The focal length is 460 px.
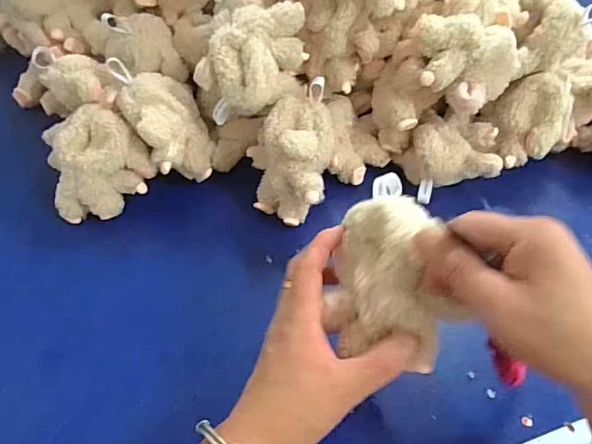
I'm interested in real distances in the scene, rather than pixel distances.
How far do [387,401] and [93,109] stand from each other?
382mm

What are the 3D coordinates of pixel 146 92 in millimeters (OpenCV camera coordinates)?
(-148, -128, 455)

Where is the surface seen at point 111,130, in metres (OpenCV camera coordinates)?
(-0.182, -0.090, 0.452)

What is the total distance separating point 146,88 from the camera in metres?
0.457

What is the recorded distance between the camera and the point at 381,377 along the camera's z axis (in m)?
0.289

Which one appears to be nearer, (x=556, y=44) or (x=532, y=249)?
(x=532, y=249)

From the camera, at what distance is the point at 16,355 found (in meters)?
0.388

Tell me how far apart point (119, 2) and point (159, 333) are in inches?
14.87

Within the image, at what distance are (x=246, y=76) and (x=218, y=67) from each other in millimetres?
27

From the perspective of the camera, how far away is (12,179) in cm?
52.7

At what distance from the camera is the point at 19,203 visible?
50.3cm

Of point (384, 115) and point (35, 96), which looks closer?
point (384, 115)

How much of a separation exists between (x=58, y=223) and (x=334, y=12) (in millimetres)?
359

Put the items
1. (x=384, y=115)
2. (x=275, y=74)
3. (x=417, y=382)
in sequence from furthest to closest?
(x=384, y=115) > (x=275, y=74) > (x=417, y=382)

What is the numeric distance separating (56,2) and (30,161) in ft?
0.604

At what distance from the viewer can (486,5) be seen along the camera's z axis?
0.459 m

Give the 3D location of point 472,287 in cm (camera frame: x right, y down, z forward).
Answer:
(9.5, 3.6, 25.4)

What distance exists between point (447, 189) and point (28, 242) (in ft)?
1.455

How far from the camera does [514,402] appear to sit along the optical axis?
36.0cm

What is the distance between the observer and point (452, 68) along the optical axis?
43.8 cm

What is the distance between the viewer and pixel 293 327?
30.4 cm

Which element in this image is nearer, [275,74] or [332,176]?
[275,74]

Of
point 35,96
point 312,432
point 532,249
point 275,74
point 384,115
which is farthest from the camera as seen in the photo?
point 35,96
